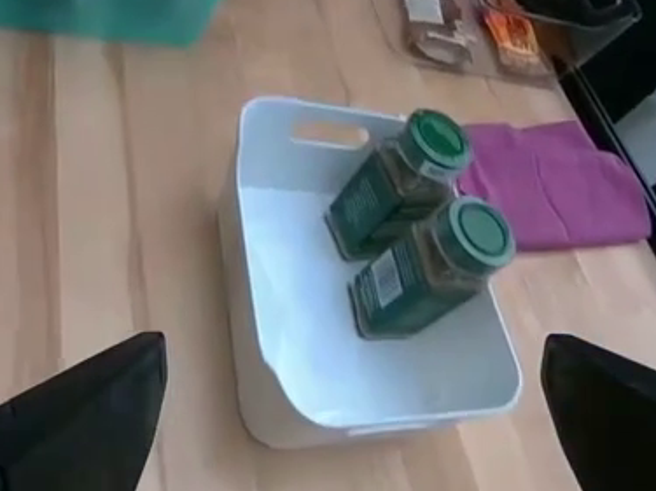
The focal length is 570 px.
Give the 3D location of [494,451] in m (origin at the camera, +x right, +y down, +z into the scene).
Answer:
(0.108, 0.135, 0.373)

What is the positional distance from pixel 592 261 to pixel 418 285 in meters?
0.274

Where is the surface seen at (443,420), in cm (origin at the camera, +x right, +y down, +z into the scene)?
(5.7, 8.8, 28.5)

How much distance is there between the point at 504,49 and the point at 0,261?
0.544 metres

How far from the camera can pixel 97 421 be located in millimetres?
76

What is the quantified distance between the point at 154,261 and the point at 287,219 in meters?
0.099

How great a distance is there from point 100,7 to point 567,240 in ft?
1.370

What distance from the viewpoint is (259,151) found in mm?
365

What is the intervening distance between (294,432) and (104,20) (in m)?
0.320

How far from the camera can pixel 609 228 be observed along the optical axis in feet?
1.758

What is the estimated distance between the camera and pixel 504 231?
31.2 centimetres

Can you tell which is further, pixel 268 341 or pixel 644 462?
pixel 268 341

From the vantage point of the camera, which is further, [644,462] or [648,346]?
[648,346]

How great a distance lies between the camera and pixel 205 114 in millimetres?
420

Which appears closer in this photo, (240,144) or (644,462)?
(644,462)

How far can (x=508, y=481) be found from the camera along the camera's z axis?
1.198ft

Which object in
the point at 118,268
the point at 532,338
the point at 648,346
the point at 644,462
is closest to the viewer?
the point at 644,462

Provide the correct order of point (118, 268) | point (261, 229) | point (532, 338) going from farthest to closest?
point (532, 338) > point (261, 229) > point (118, 268)

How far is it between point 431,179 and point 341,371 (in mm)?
128

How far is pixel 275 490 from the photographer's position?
11.87 inches

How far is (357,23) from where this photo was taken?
0.564 meters

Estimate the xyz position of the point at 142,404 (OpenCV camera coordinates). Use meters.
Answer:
(-0.031, 0.026, 0.092)

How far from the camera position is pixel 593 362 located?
9.2cm
